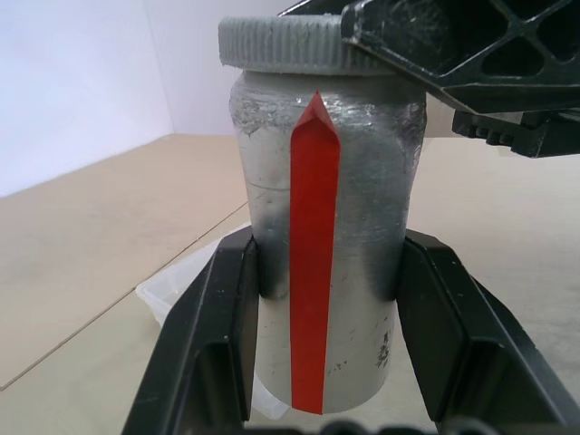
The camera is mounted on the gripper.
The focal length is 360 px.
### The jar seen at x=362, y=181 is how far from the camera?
roughly 6.8 centimeters

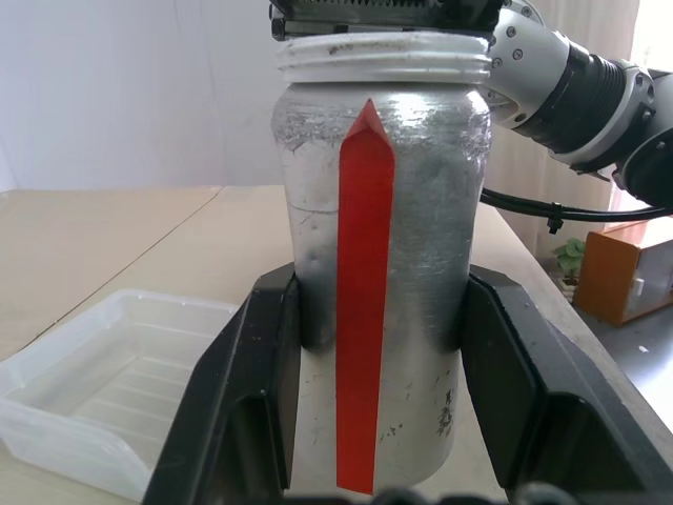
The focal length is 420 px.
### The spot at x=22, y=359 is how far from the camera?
roughly 21.5 centimeters

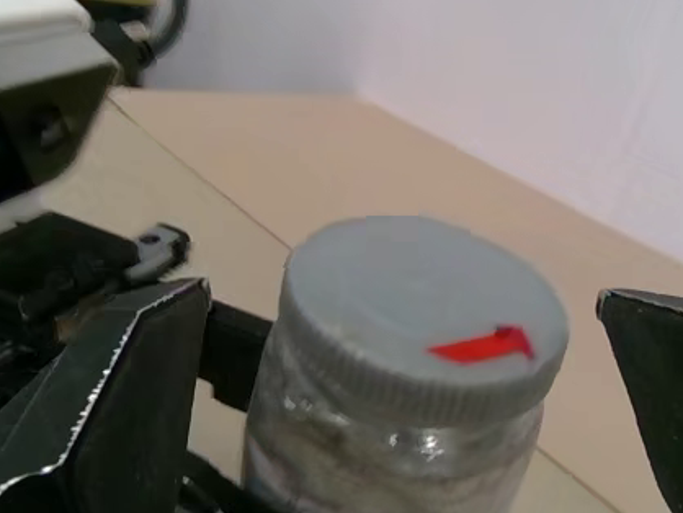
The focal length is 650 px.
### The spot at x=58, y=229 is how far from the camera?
roughly 16.4 centimeters

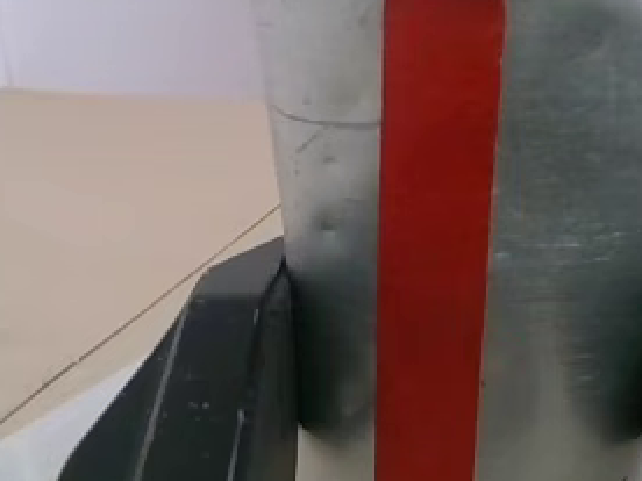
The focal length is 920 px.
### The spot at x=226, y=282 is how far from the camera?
roughly 8.5 centimeters

